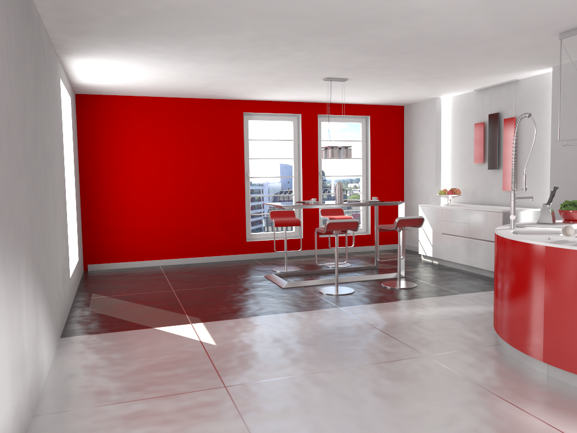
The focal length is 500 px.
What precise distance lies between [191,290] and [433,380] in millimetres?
3497

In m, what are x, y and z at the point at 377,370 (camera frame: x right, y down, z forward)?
(0.61, 1.05, 3.41)

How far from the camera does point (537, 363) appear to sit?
336 cm

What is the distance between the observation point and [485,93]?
7.35 m

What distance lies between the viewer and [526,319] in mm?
3404

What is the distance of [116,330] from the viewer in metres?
4.43

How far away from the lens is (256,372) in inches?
135

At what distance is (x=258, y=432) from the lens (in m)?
2.61

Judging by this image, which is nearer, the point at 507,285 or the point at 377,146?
the point at 507,285

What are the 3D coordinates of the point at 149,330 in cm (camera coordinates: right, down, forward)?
(-123, 101, 443)

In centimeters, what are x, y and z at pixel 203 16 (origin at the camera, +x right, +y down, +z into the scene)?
(-67, -157, 393)

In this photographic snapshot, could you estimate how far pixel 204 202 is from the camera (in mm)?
7972

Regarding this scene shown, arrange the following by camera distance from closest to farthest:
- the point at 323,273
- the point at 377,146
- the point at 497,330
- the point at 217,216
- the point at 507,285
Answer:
1. the point at 507,285
2. the point at 497,330
3. the point at 323,273
4. the point at 217,216
5. the point at 377,146

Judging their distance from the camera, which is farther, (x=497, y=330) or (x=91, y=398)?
(x=497, y=330)

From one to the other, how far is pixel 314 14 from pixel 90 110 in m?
4.62

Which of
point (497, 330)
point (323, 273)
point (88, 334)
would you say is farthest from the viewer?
point (323, 273)

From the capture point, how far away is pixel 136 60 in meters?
5.30

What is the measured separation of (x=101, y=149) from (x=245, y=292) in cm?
335

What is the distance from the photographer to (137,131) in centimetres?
757

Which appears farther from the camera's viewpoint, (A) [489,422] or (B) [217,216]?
(B) [217,216]

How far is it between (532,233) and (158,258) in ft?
18.2

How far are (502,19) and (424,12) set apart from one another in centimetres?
73

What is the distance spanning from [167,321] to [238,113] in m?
4.29
